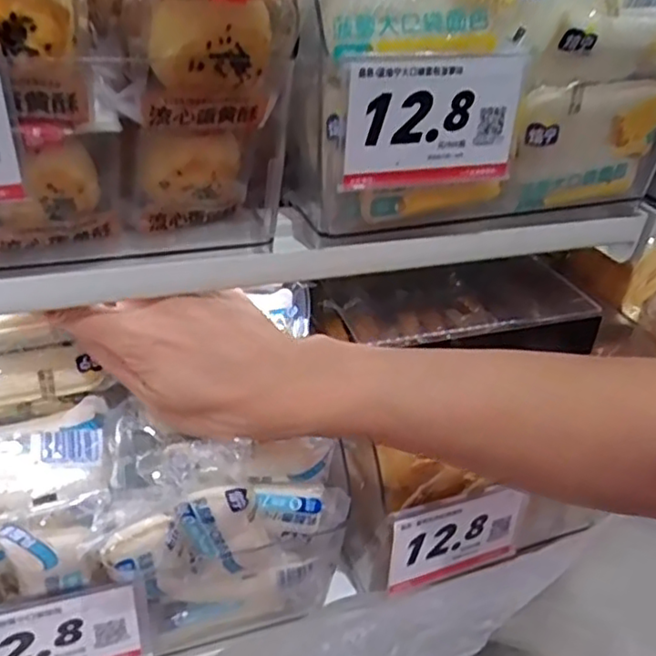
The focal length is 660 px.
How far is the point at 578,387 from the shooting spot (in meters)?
0.31

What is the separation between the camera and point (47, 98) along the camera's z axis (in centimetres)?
26.9

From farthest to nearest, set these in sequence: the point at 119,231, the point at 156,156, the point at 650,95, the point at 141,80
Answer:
the point at 650,95 → the point at 119,231 → the point at 156,156 → the point at 141,80

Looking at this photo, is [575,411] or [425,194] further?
[425,194]

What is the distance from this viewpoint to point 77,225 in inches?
12.57

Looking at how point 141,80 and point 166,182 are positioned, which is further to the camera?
point 166,182

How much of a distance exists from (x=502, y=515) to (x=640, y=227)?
0.21 metres

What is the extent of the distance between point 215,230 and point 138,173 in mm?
59

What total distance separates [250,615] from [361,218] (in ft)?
0.86

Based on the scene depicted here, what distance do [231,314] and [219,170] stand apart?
75mm

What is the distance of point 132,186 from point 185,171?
27 mm

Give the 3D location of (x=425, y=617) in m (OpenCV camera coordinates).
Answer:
(0.052, 0.155, 0.352)

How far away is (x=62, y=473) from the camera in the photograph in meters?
0.31

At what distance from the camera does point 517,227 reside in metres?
0.40

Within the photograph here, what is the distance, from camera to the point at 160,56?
0.28m

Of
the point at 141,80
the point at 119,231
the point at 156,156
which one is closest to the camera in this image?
the point at 141,80

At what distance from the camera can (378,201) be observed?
0.35 m

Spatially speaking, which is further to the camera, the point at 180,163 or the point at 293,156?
the point at 293,156

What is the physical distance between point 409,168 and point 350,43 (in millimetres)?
67

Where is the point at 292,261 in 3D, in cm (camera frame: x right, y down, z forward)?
(-2.0, -3.7, 36.1)

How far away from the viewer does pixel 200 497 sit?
1.051 ft

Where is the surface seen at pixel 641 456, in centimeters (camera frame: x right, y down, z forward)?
(14.6, 5.9, 30.4)

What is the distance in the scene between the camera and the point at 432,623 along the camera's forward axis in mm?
347
